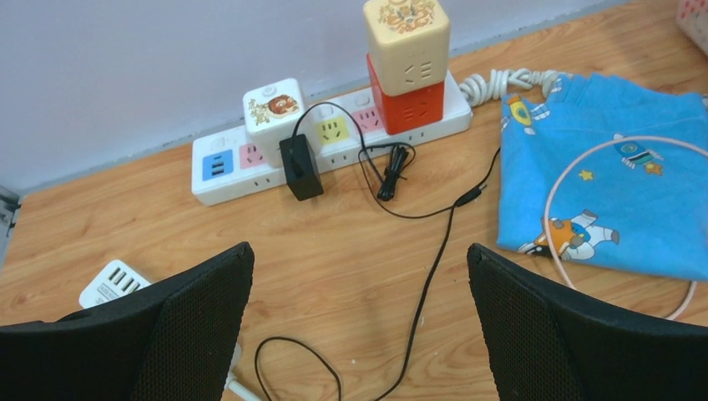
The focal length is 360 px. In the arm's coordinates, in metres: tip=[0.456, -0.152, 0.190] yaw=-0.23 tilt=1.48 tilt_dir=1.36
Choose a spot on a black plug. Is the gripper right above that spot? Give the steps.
Black plug: pixel (303, 181)
Going straight down, the gripper lands at: (399, 349)
Gap right in the picture ~ -0.071 m
Gap up in the picture ~ 0.124 m
Picture right, in the arm's axes = (cos(yaw), sin(yaw)) = (cos(-0.23), sin(-0.23)) = (0.974, -0.228)
Picture up, in the arm's axes = (-sin(yaw), cos(yaw)) = (0.228, 0.974)
Move = gap right * picture right + gap up * picture up = -0.071 * (0.974, -0.228) + 0.124 * (0.228, 0.974) = (-0.041, 0.137) m
Target = tip + move = (0.456, -0.152) + (-0.041, 0.137) = (0.415, -0.015) m
Length of the move = sqrt((-0.041)**2 + 0.137**2) = 0.143 m
Lined up (within 0.02 m)? 0.143 >= 0.02, so no
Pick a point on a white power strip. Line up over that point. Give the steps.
White power strip: pixel (232, 171)
Going straight down, the gripper lands at: (399, 349)
Gap right in the picture ~ -0.163 m
Gap up in the picture ~ 0.169 m
Picture right, in the arm's axes = (cos(yaw), sin(yaw)) = (cos(-0.23), sin(-0.23)) = (0.974, -0.228)
Picture up, in the arm's axes = (-sin(yaw), cos(yaw)) = (0.228, 0.974)
Move = gap right * picture right + gap up * picture up = -0.163 * (0.974, -0.228) + 0.169 * (0.228, 0.974) = (-0.120, 0.202) m
Target = tip + move = (0.456, -0.152) + (-0.120, 0.202) = (0.336, 0.050) m
Length of the move = sqrt((-0.120)**2 + 0.202**2) = 0.235 m
Lined up before moving (within 0.02 m)? 0.235 >= 0.02, so no
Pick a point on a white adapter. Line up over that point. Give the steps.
White adapter: pixel (116, 281)
Going straight down, the gripper lands at: (399, 349)
Gap right in the picture ~ -0.254 m
Gap up in the picture ~ 0.055 m
Picture right, in the arm's axes = (cos(yaw), sin(yaw)) = (cos(-0.23), sin(-0.23)) = (0.974, -0.228)
Picture up, in the arm's axes = (-sin(yaw), cos(yaw)) = (0.228, 0.974)
Move = gap right * picture right + gap up * picture up = -0.254 * (0.974, -0.228) + 0.055 * (0.228, 0.974) = (-0.235, 0.111) m
Target = tip + move = (0.456, -0.152) + (-0.235, 0.111) = (0.221, -0.041) m
Length of the move = sqrt((-0.235)**2 + 0.111**2) = 0.260 m
Lined up before moving (within 0.02 m)? 0.260 >= 0.02, so no
